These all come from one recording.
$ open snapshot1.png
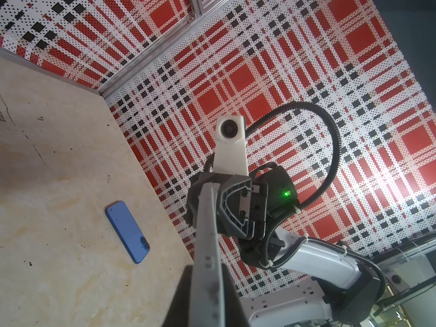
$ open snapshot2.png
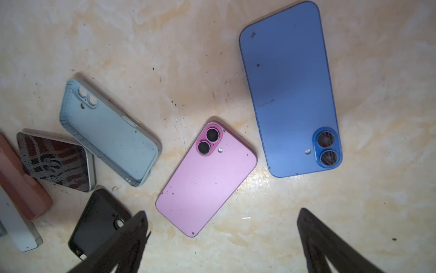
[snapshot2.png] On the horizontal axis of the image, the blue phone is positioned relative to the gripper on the right.
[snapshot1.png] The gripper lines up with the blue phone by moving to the left.
